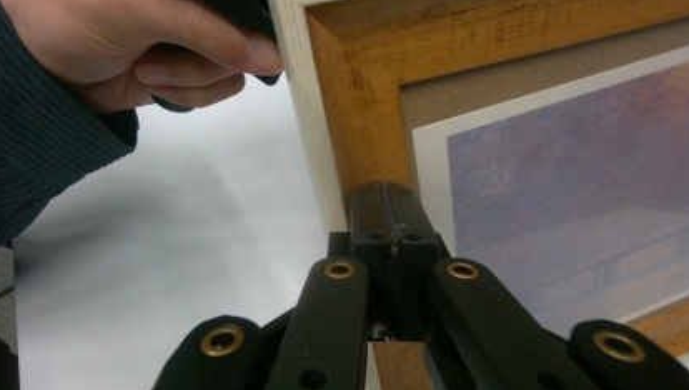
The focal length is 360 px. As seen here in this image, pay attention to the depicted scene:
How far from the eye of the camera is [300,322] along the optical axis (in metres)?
0.058

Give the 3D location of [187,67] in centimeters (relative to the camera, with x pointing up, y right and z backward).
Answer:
(5.7, -7.0, -16.1)

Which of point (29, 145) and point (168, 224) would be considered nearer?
point (29, 145)

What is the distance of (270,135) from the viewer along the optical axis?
33.5 centimetres

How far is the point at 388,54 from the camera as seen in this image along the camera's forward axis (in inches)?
5.01

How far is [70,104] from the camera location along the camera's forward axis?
15.9 centimetres

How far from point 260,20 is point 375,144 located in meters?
0.062

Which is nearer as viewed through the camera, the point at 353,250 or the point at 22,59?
the point at 353,250

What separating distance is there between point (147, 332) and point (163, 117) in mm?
222

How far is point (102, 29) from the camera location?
5.29 inches

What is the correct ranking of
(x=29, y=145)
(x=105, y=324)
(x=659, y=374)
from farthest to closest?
(x=105, y=324), (x=29, y=145), (x=659, y=374)

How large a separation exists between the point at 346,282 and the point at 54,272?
0.275 m

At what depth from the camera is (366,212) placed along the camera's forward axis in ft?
0.303

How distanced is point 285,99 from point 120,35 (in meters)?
0.242

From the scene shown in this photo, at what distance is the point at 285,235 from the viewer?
26.3 cm

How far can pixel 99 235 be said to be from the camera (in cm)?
26.9

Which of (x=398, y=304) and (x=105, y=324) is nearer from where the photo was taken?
(x=398, y=304)

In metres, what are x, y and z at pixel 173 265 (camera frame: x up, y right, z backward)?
(-0.049, -0.118, -0.249)

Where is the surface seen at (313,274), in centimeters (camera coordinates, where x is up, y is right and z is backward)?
(-1.6, -0.6, -7.2)

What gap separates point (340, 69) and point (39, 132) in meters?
0.140

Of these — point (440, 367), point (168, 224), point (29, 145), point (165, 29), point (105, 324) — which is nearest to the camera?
point (440, 367)

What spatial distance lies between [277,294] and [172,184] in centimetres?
14.1

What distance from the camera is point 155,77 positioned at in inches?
6.41
